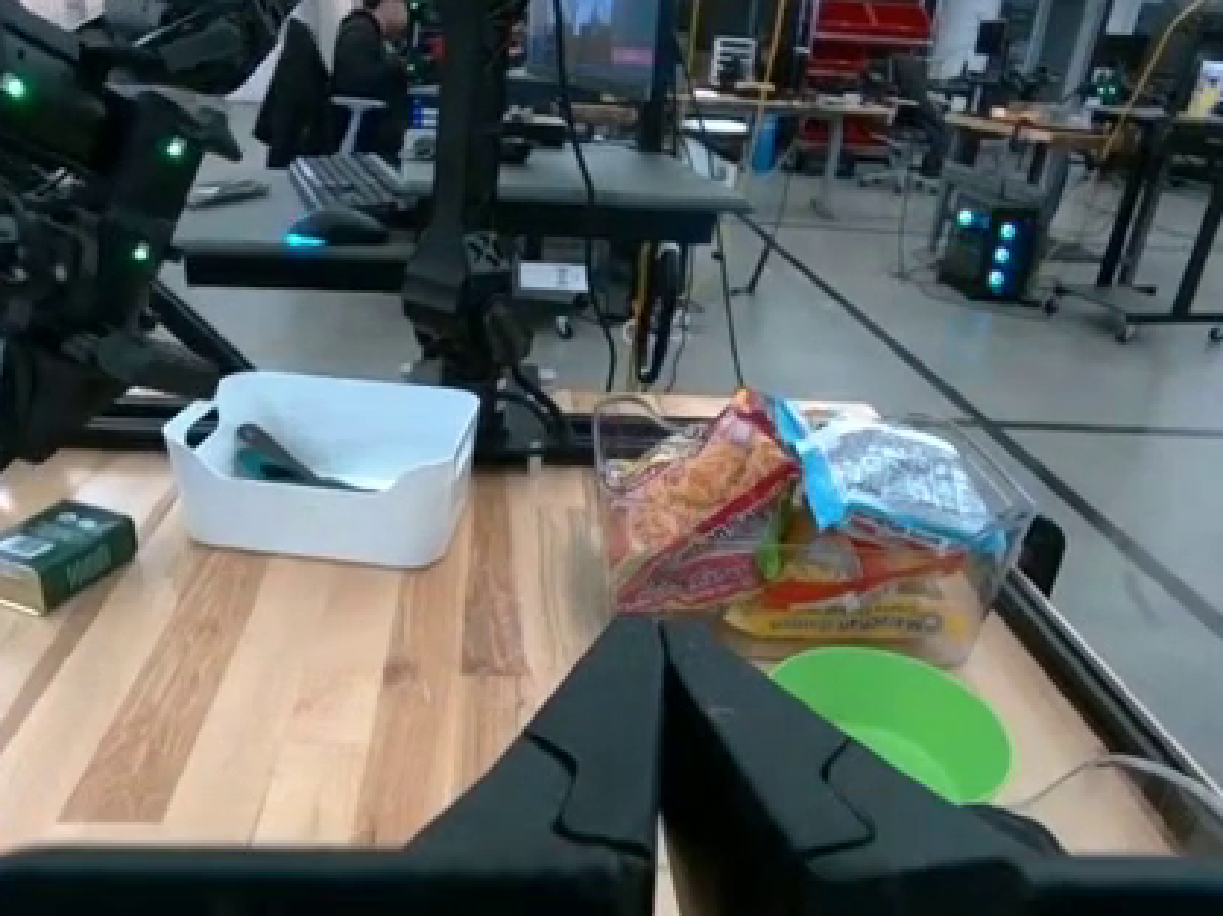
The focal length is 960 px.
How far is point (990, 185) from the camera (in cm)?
475.5
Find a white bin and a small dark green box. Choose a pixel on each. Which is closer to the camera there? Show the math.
White bin: at (378, 434), depth ~ 72.4 cm
Small dark green box: at (27, 569), depth ~ 55.5 cm
Compare the depths: 55.5 < 72.4
Answer: small dark green box
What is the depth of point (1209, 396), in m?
3.783
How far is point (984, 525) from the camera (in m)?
0.539
